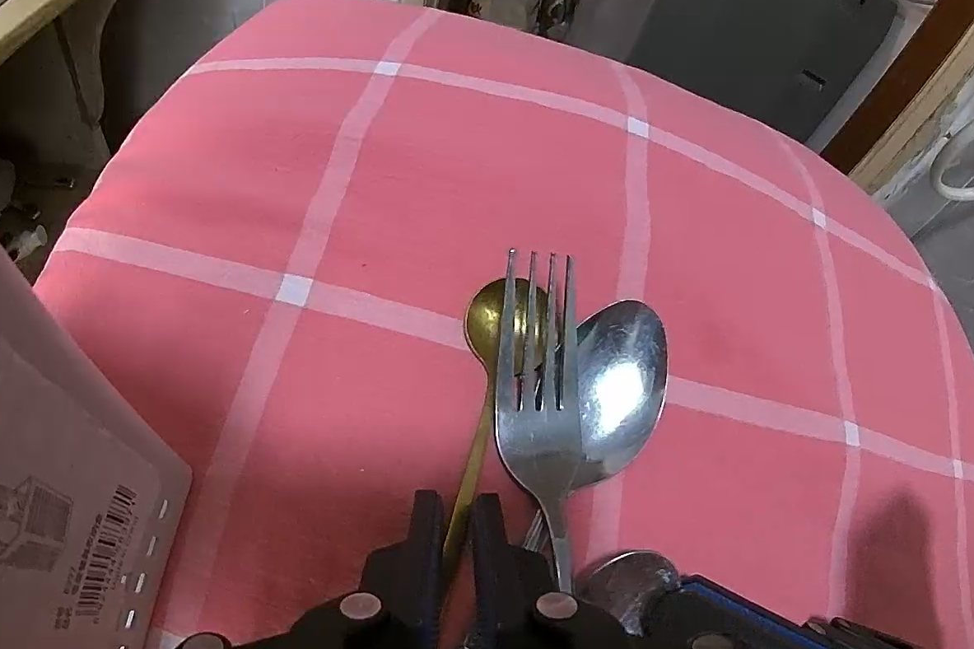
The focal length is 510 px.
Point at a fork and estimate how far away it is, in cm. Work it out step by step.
Location: (538, 424)
Edges: (496, 423), (580, 419)
Size in the image = √((580 − 496)² + (423 − 419)²) = 84 px
Actual size ≈ 2.3 cm
Depth = focal length × actual size ÷ size in the image = 510 × 2.3 ÷ 84 = 14.0 cm
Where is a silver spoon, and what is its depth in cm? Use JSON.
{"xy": [620, 343], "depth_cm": 13.7}
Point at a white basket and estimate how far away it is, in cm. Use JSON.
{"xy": [53, 558], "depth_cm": 6.1}
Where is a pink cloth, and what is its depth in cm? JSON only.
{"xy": [277, 257], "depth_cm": 14.7}
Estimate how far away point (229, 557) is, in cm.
11.3
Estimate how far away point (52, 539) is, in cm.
6.1
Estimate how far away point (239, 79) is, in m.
0.173
